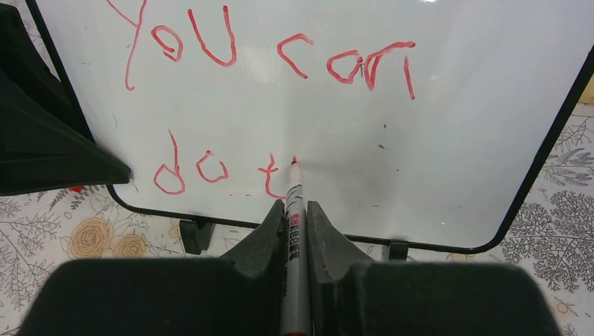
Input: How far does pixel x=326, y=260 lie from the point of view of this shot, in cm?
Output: 7.8 cm
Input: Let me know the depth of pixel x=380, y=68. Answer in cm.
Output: 16.2 cm
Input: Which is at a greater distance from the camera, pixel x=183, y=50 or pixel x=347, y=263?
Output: pixel x=183, y=50
